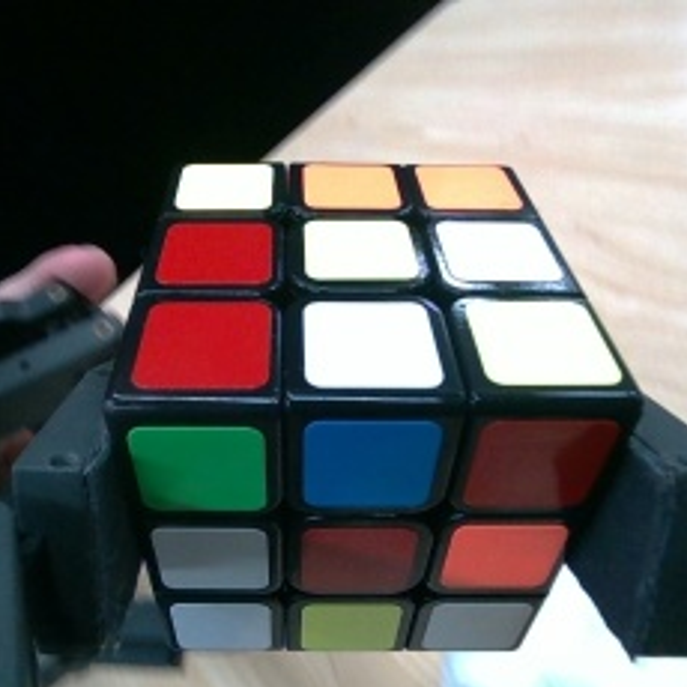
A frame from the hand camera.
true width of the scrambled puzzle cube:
5.8cm.
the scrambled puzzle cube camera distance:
7.0cm.
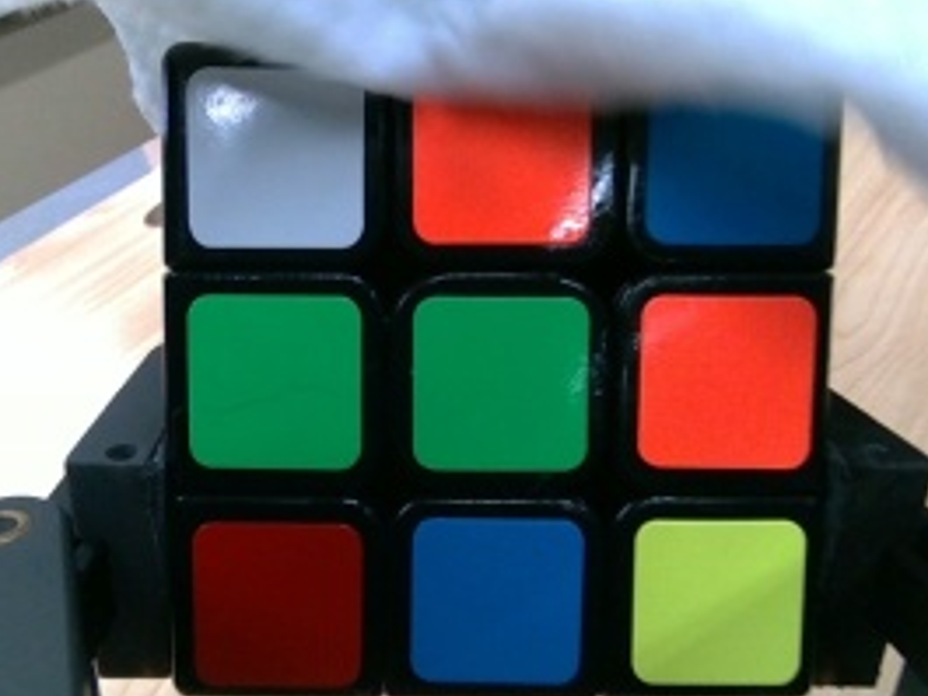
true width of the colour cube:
6.2cm.
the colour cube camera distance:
7.1cm.
